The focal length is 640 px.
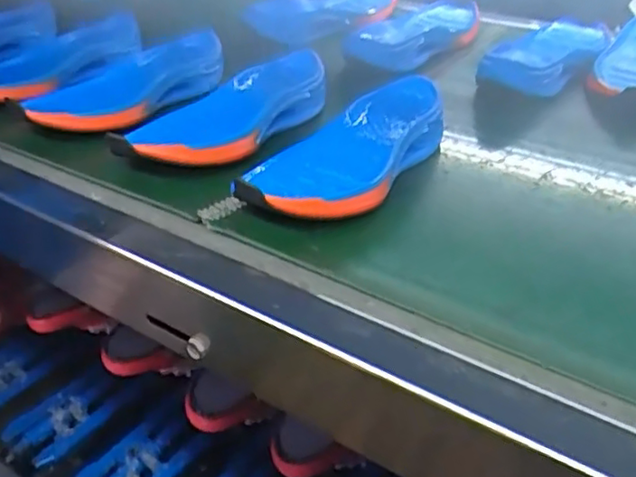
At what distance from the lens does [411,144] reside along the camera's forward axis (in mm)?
534

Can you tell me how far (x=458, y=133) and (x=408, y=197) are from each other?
141mm

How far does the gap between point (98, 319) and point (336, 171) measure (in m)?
0.507

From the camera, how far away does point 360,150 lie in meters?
0.535

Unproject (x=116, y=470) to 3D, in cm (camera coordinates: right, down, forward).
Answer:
(-24.0, 27.5, 76.1)

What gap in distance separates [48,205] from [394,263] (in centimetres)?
27.8

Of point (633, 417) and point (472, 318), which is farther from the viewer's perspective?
point (472, 318)

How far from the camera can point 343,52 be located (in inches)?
30.50

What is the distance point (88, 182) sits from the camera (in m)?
0.530

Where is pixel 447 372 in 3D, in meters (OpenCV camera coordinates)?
(0.071, 0.073, 0.350)

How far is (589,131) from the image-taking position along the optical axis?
0.622 meters

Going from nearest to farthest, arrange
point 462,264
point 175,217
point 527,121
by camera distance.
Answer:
point 462,264 → point 175,217 → point 527,121

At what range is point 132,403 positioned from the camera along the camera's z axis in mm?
857

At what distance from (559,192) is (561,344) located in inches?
7.43

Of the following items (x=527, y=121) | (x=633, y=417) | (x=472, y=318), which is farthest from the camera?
(x=527, y=121)

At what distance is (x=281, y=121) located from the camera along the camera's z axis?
23.48 inches

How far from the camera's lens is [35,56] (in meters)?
0.729

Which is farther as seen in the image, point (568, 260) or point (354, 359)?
point (568, 260)

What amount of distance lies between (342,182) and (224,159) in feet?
0.353

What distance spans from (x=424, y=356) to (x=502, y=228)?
0.161 m

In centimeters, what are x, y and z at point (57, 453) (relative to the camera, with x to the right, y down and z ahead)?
(-32.6, 26.8, 80.0)

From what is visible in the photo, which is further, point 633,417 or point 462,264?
point 462,264

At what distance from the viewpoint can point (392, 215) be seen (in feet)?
1.615
